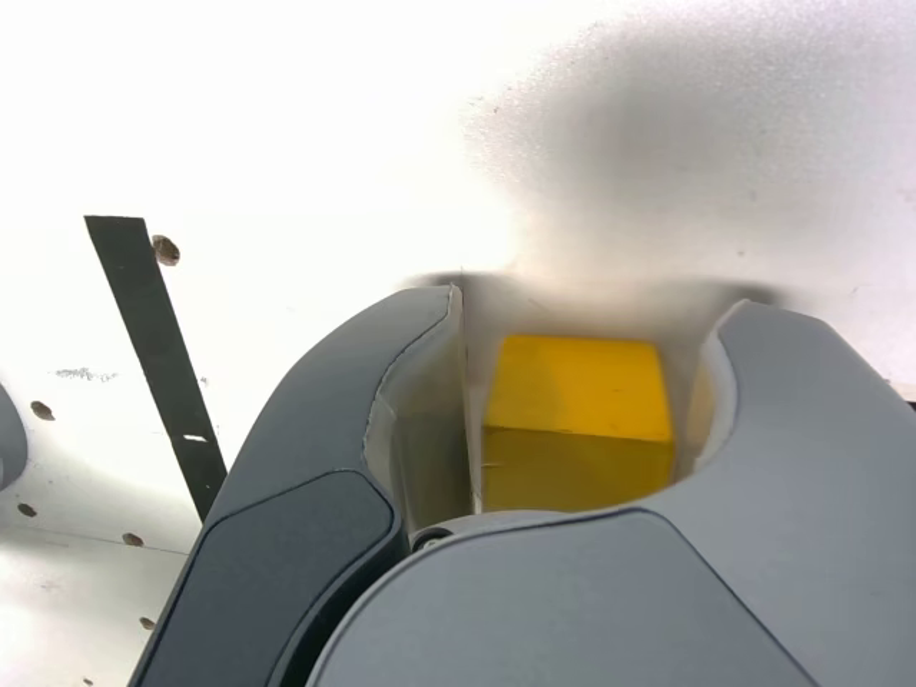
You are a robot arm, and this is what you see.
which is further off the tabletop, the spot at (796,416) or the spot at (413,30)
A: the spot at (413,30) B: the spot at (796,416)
B
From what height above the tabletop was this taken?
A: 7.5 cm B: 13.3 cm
B
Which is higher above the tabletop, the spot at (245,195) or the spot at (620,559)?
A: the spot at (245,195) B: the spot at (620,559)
B
